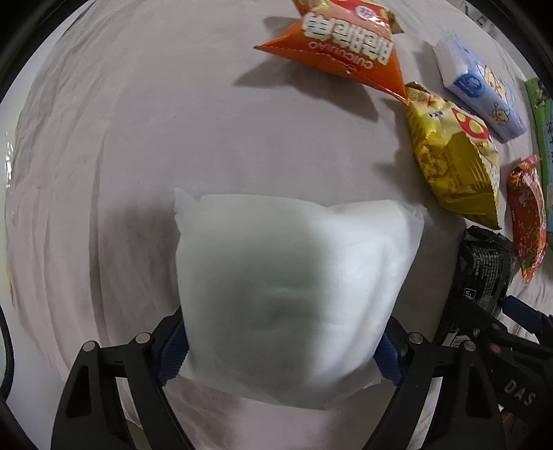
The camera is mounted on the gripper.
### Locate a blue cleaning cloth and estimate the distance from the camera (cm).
I'd need a view that shows the blue cleaning cloth, and this one doesn't.

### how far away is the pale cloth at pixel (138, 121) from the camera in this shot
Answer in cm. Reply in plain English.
In this image, the depth of the pale cloth at pixel (138, 121) is roughly 10.6 centimetres.

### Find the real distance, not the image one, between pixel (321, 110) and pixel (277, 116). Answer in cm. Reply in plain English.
Between pixel (321, 110) and pixel (277, 116), the distance is 2.5 centimetres.

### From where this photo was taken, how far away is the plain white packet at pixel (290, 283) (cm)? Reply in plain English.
Relative to the camera, the plain white packet at pixel (290, 283) sits at a depth of 7.0 centimetres.

